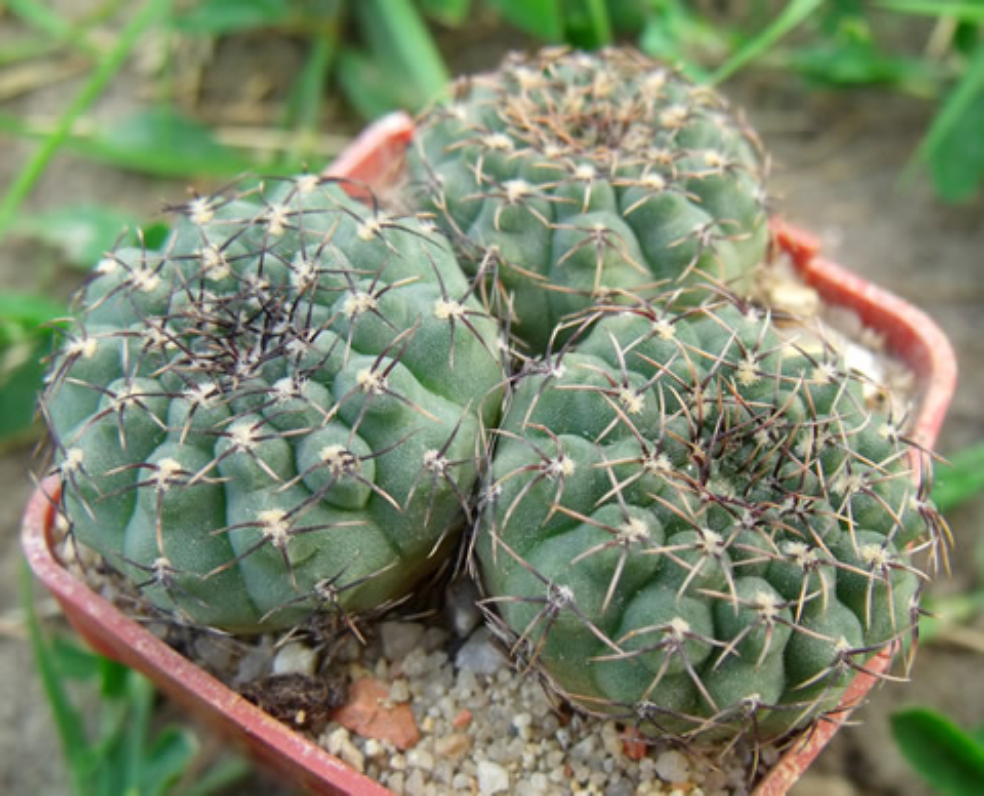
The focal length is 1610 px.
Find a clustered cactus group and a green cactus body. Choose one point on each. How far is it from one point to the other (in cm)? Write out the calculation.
Clustered cactus group: pixel (505, 409), depth ≈ 13.1 cm
Green cactus body: pixel (273, 407), depth ≈ 12.3 cm
Gap across the image ≈ 1.8 cm
Depth gap = 13.1 − 12.3 = 0.8 cm
Total distance = √(gap across the image² + depth gap²) = √(1.8² + 0.8²) = 2.0 cm
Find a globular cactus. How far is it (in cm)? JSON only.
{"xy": [702, 522], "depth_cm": 12.1}
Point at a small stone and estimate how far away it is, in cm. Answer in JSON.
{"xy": [378, 714], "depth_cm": 13.8}
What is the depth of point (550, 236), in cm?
14.2
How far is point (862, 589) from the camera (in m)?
0.123
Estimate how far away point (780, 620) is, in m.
0.119
